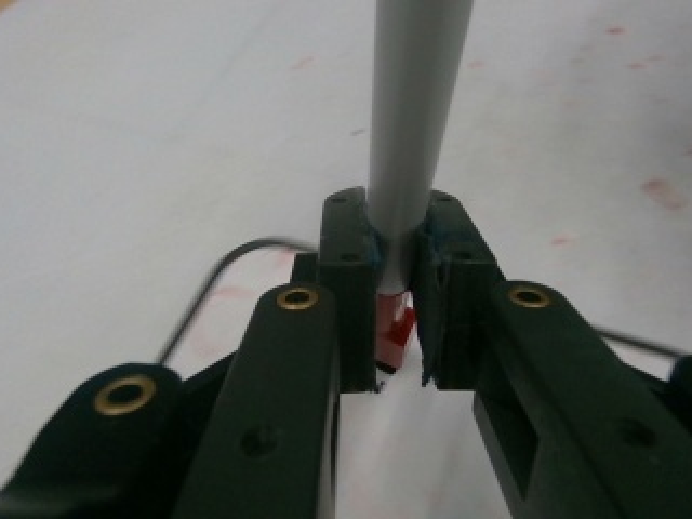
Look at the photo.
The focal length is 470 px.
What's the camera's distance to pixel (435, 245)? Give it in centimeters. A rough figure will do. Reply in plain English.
Along the camera's viewing axis, pixel (435, 245) is 9 cm out.
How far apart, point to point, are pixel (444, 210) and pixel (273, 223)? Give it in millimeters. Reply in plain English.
Taking depth into account, pixel (444, 210) and pixel (273, 223) are 91 mm apart.
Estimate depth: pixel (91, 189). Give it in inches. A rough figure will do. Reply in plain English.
Measured from the camera, pixel (91, 189) is 8 in away.
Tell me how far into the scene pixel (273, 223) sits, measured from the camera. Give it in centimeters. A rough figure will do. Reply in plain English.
The distance from the camera to pixel (273, 223) is 17 cm.
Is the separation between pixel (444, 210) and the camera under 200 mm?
yep
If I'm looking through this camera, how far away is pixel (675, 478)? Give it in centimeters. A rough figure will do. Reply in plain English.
Pixel (675, 478) appears at a camera distance of 4 cm.
